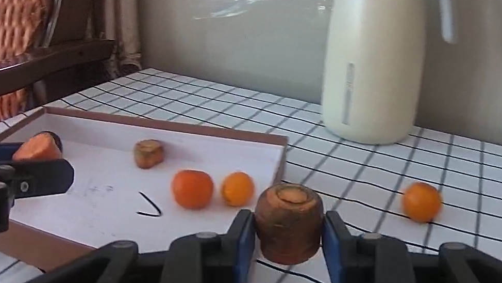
### Would the brown carrot stub at (287,210) need a longer hook than the round orange at (193,187) to pull it in to the camera?
No.

### Moving straight at a fixed speed, which of the round orange at (193,187) or the brownish carrot stub at (41,147) would take the camera fewer seconds to touch?
The brownish carrot stub.

### If the brown carrot stub at (287,210) had been mistakenly moved to exactly where the brownish carrot stub at (41,147) is, which way would it need to go back in the image, left or right?
Right.

### Is pulling the round orange at (193,187) to the left in the photo a way to move it away from the brownish carrot stub at (41,147)?
No.

### If a printer prints this photo starting from its top edge, which of the brown carrot stub at (287,210) or the brownish carrot stub at (41,147) gets printed first?
The brownish carrot stub.

### If the picture were gradually cropped from its right side, which of the round orange at (193,187) or the brown carrot stub at (287,210) would survive longer?
The round orange.

